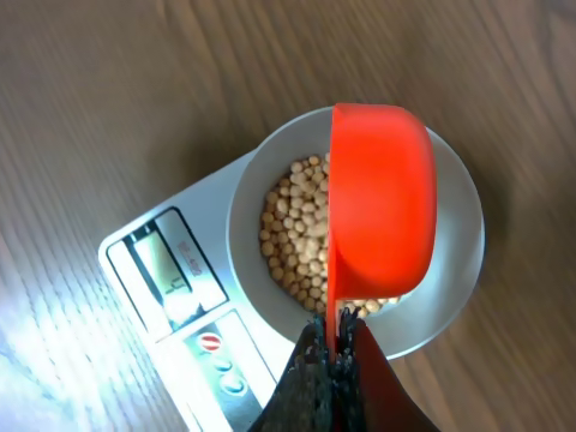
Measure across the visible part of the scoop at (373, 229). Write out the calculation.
Physical size ≈ 2.5 cm
Edges: (329, 229), (435, 231)
Apparent size = √((435 − 329)² + (231 − 229)²) = 106 px
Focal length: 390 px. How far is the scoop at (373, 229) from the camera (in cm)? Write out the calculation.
Depth = focal length × physical size / apparent size = 390 × 2.5 / 106 = 9.2 cm
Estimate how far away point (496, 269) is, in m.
0.263
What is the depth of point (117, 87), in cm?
26.8
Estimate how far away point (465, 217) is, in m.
0.187
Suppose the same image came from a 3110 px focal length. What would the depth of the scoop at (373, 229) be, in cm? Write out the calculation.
Depth = focal length × physical size / apparent size = 3110 × 2.5 / 106 = 73.3 cm
